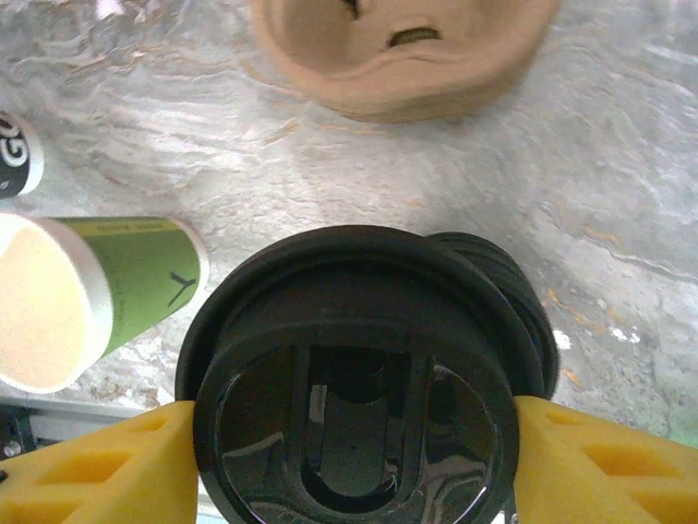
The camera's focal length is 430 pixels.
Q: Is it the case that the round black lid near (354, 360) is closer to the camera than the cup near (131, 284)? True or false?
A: True
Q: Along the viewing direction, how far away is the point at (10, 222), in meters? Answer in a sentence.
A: The distance between the lens and the point at (10, 222) is 0.188 m.
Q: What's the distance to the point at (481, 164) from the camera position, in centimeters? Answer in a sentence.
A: The point at (481, 164) is at a depth of 23.0 cm.
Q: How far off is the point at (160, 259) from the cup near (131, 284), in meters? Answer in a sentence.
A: The cup near (131, 284) and the point at (160, 259) are 0.032 m apart.
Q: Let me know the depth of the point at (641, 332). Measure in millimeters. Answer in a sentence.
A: The z-distance from the camera to the point at (641, 332) is 223 mm.
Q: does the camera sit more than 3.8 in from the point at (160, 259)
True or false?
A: True
